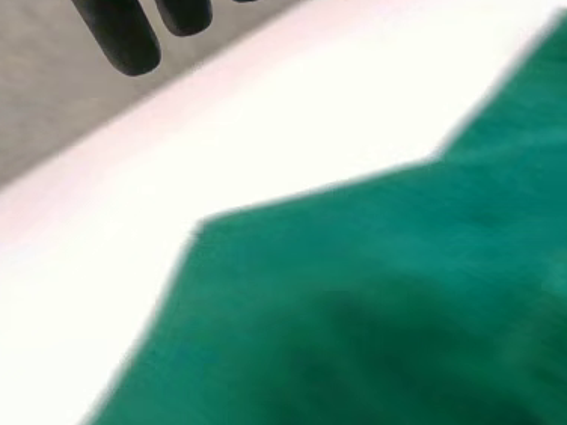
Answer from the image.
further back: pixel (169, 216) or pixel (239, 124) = Pixel (239, 124).
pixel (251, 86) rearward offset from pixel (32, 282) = 4.8 inches.
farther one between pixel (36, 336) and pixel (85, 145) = Pixel (85, 145).
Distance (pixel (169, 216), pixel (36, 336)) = 5.0 inches.
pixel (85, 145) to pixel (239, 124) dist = 9.3 inches.
